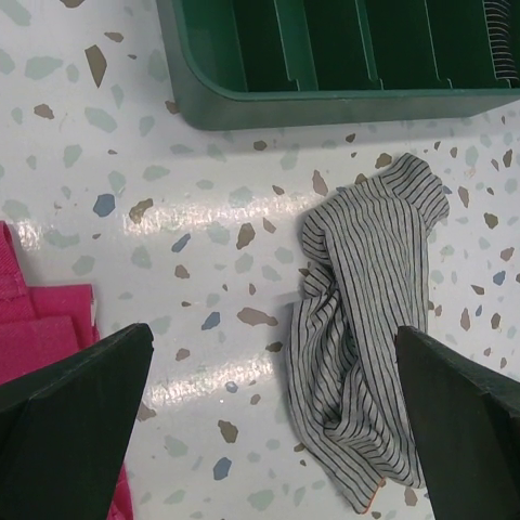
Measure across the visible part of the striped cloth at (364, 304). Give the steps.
Physical size ≈ 25.5 cm
Endpoints: (347, 498), (376, 176)
Apparent size = √((376 − 347)² + (498 − 176)²) = 323 px
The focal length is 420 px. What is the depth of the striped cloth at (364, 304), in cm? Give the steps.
Distance = focal length × physical size / apparent size = 420 × 25.5 / 323 = 33.2 cm
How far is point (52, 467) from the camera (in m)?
0.086
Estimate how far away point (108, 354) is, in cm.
11.2
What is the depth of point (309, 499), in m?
0.320
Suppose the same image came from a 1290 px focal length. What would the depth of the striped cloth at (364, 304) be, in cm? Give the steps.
Distance = focal length × physical size / apparent size = 1290 × 25.5 / 323 = 101.8 cm
